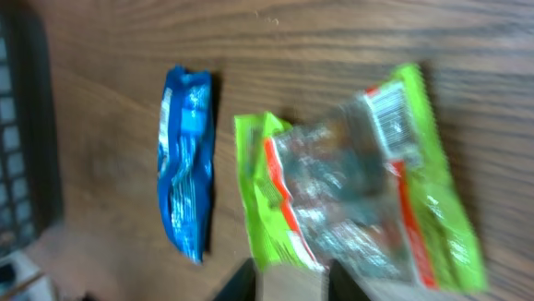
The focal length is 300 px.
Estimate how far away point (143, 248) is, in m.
0.383
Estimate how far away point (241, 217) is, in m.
0.284
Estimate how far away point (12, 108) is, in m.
0.360
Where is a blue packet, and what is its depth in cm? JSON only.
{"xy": [187, 132], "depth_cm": 25.2}
